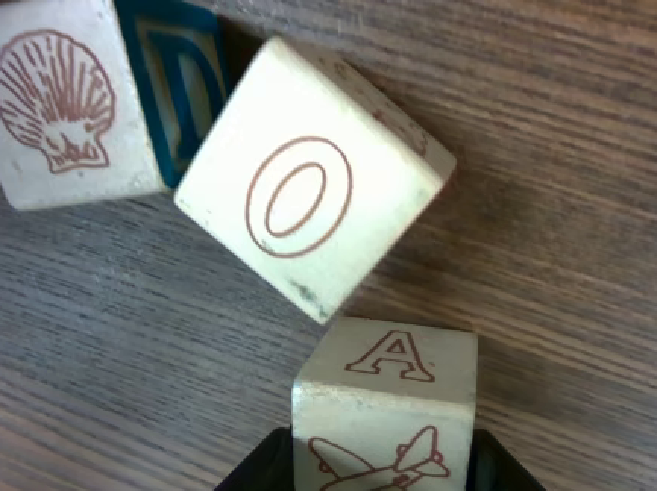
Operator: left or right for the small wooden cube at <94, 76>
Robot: From what I can see, left.
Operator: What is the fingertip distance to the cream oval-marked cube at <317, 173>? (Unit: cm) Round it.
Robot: My estimate: 6 cm.
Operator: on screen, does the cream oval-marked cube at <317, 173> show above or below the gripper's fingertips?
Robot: The cream oval-marked cube at <317, 173> appears above the gripper's fingertips in the frame.
